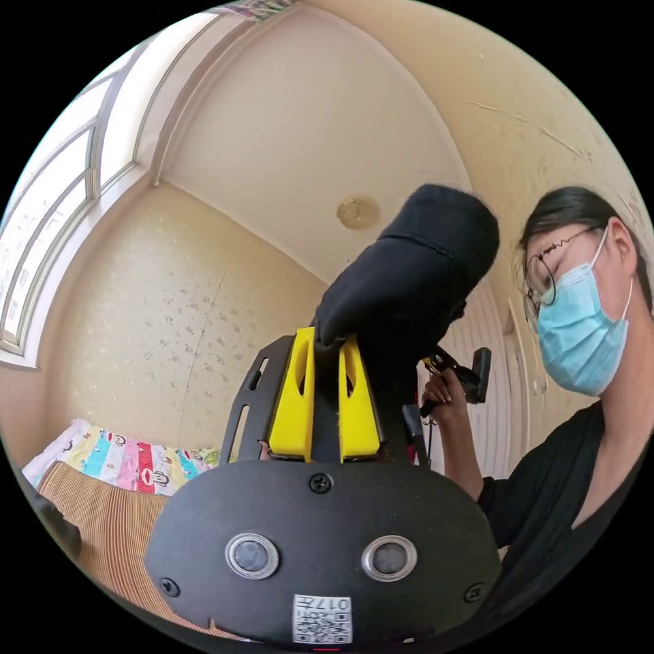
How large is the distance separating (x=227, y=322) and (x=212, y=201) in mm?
1778

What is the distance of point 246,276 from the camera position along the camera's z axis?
7.538 feet

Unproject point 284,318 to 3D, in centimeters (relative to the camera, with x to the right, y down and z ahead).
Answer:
(-61.0, -21.8, 260.3)

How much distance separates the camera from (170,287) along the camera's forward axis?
1572 millimetres

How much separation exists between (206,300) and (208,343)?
48.1 cm

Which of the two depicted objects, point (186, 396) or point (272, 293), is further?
point (272, 293)

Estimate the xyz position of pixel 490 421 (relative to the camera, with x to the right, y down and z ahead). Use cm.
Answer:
(235.8, 127.0, 205.2)

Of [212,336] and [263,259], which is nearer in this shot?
[212,336]

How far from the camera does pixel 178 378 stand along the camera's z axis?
148.4 cm

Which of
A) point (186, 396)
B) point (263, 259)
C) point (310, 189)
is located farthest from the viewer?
point (263, 259)

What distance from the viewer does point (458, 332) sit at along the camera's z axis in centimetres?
270.4

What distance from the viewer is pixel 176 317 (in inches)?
62.12

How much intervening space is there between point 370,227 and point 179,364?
2.768 m

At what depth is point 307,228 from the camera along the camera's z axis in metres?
2.467

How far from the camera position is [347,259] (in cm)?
285.8

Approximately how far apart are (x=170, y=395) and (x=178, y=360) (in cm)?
34.3

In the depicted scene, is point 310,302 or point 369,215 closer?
point 369,215

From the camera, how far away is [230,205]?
2.110 m

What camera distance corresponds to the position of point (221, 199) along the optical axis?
78.94 inches

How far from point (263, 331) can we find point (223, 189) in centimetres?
199.3

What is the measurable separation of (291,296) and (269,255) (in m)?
0.689

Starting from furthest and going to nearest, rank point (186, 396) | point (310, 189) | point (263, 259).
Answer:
1. point (263, 259)
2. point (310, 189)
3. point (186, 396)

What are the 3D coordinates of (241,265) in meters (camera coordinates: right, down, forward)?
(-1.132, -0.893, 2.267)
